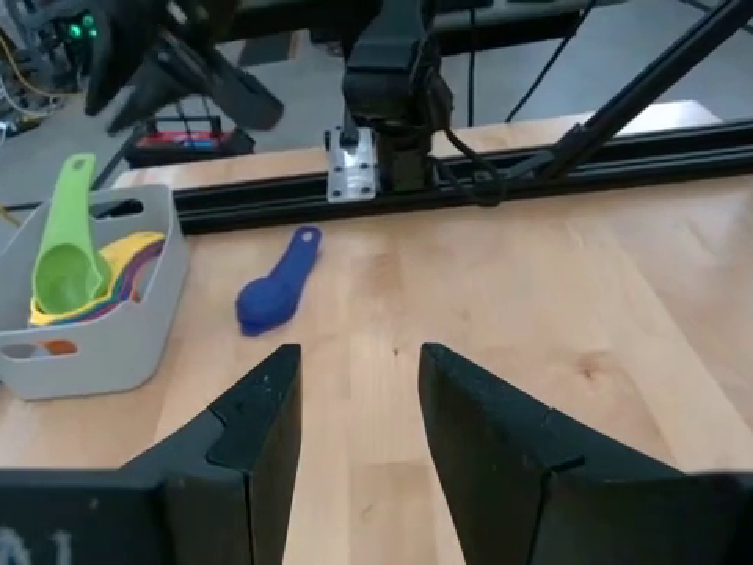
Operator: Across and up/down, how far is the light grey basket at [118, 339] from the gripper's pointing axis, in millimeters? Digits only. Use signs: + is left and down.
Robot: (+149, +102)
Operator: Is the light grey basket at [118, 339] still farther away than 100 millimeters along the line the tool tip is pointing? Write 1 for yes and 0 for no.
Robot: 1
